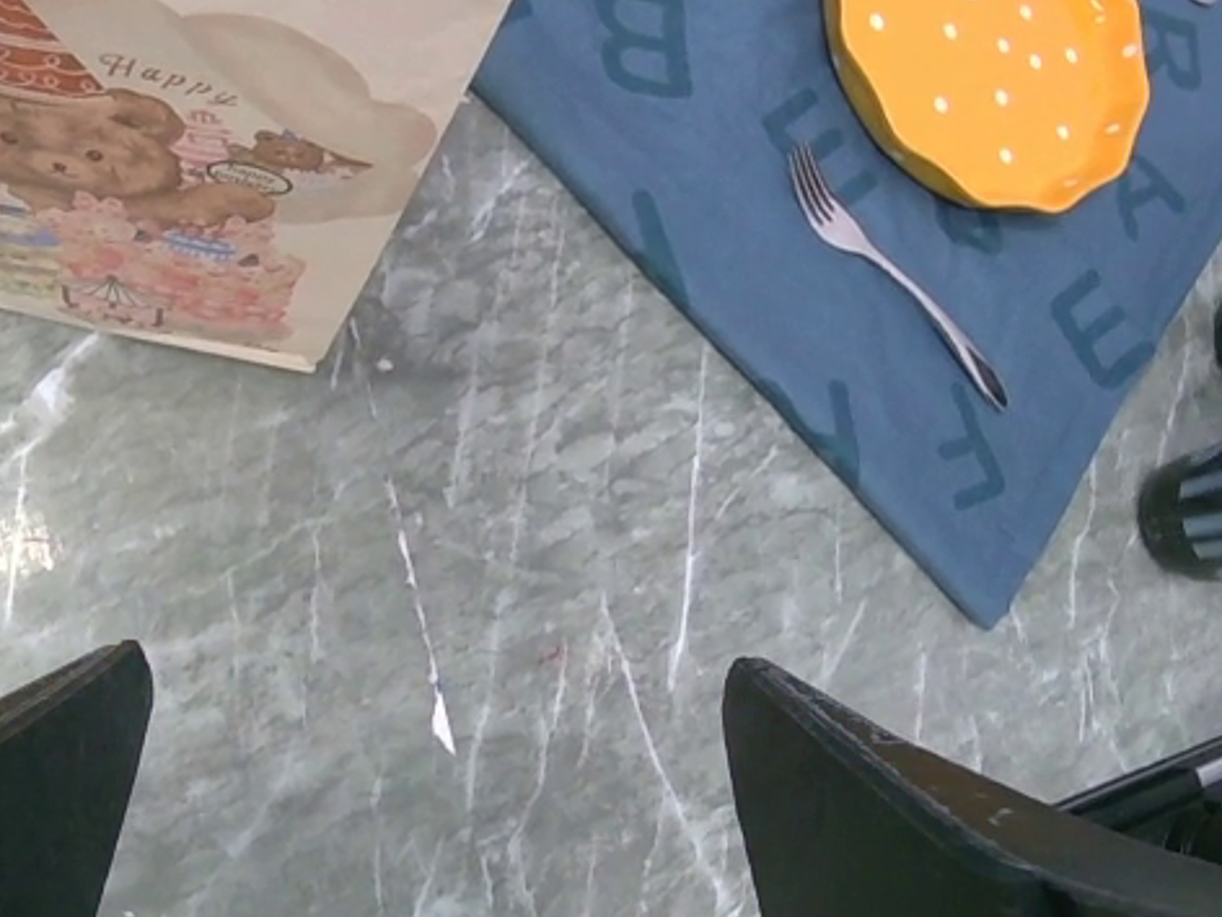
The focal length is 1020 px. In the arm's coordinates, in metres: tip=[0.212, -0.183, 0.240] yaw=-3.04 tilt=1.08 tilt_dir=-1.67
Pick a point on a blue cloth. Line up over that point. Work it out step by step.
Blue cloth: pixel (658, 58)
Where the gripper would land: (231, 700)
Error right in the image ~ 0.168 m
Error up in the image ~ 0.284 m
Image right, in the arm's axes = (cos(yaw), sin(yaw)) = (cos(-3.04), sin(-3.04)) = (-0.995, -0.101)
Image up, in the arm's axes = (-sin(yaw), cos(yaw)) = (0.101, -0.995)
Move = error right * image right + error up * image up = 0.168 * (-0.995, -0.101) + 0.284 * (0.101, -0.995) = (-0.138, -0.300) m
New position = tip + move = (0.212, -0.183) + (-0.138, -0.300) = (0.074, -0.483) m
Distance to move = sqrt((-0.138)**2 + (-0.300)**2) = 0.330 m
Already lined up (within 0.02 m)? 0.330 >= 0.02, so no
